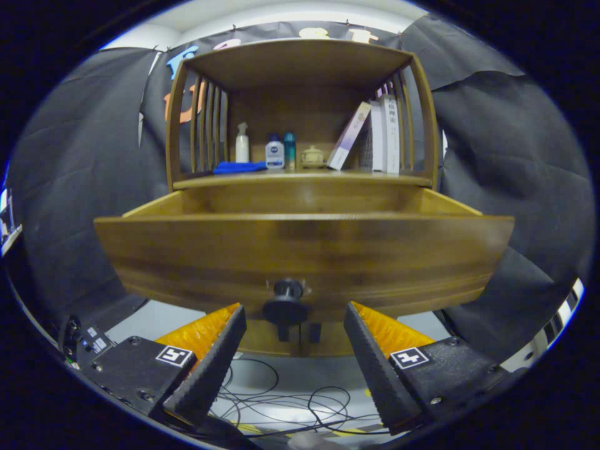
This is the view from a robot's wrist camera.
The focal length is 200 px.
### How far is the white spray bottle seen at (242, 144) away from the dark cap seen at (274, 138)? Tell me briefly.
Close to 110 mm.

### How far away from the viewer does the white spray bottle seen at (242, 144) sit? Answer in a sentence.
The depth is 597 mm.

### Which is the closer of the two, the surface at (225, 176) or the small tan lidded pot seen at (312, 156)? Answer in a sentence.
Pretty sure it's the surface at (225, 176).

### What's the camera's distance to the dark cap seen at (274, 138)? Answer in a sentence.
It's about 597 mm away.

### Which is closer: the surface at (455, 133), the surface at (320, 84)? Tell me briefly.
The surface at (320, 84), it seems.

